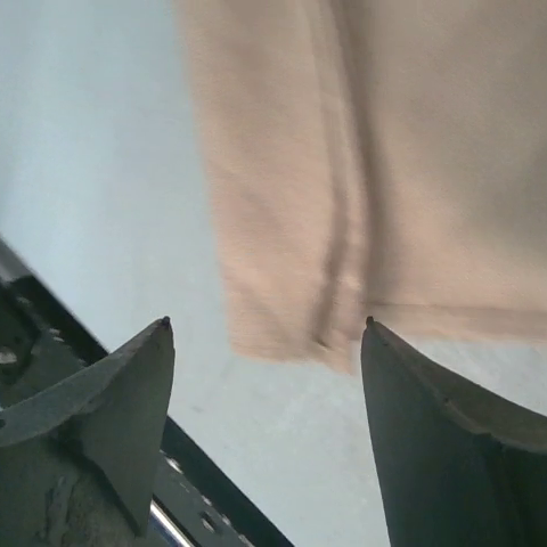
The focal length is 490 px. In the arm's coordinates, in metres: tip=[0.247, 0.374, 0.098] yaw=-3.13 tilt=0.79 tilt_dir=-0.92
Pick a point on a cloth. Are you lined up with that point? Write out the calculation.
Cloth: pixel (417, 124)
Spot straight below the gripper: (361, 268)
Gap right in the picture ≈ 0.021 m
Gap up in the picture ≈ 0.060 m
Picture right, in the arm's axes = (cos(yaw), sin(yaw)) = (cos(-3.13), sin(-3.13)) = (-1.000, -0.012)
Picture up, in the arm's axes = (-sin(yaw), cos(yaw)) = (0.012, -1.000)
Move = gap right × picture right + gap up × picture up = 0.021 × (-1.000, -0.012) + 0.060 × (0.012, -1.000) = (-0.020, -0.060) m
Target = tip + move = (0.247, 0.374) + (-0.020, -0.060) = (0.227, 0.314) m
Distance to move = √((-0.020)² + (-0.060)²) = 0.063 m
Lined up (within 0.02 m)? 0.063 ≥ 0.02, so no
